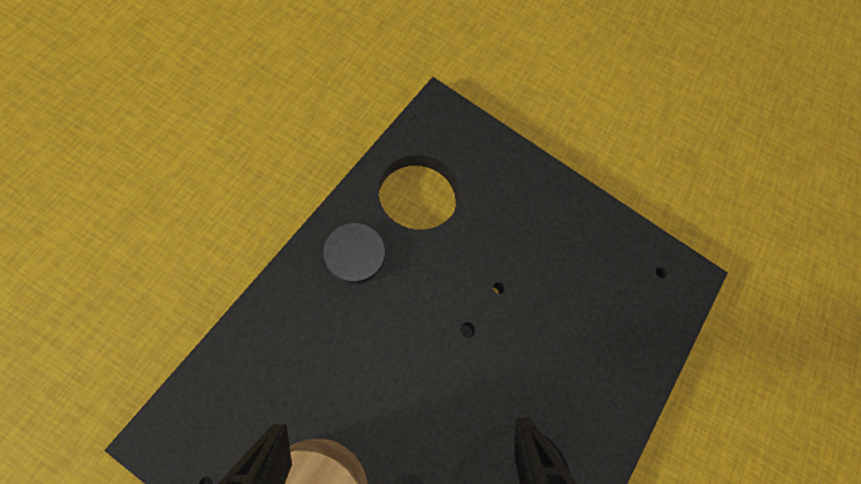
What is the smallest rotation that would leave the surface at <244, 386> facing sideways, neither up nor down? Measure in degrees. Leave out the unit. 90
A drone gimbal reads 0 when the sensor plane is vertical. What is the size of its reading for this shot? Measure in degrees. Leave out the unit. 71
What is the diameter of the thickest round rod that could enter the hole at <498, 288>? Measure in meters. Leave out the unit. 0.005
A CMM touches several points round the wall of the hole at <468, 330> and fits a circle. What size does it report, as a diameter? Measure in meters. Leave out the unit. 0.006
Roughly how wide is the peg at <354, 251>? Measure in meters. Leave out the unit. 0.023
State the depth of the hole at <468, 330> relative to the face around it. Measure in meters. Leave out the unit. 0.007
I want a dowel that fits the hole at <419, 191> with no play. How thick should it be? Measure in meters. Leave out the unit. 0.034
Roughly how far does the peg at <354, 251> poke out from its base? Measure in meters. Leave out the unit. 0.006
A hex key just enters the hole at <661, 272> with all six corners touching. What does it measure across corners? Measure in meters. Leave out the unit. 0.005
